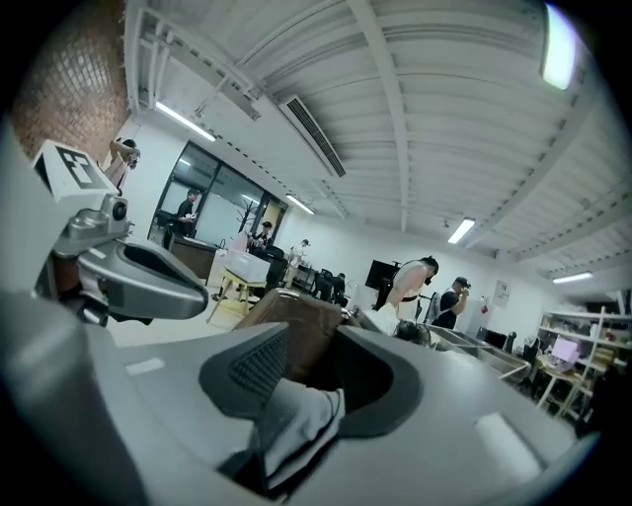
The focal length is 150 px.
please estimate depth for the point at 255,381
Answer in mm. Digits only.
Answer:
72
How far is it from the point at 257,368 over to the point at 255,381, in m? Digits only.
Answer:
0.010
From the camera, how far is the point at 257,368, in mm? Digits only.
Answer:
74
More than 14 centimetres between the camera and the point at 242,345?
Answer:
no
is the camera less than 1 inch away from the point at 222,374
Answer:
no
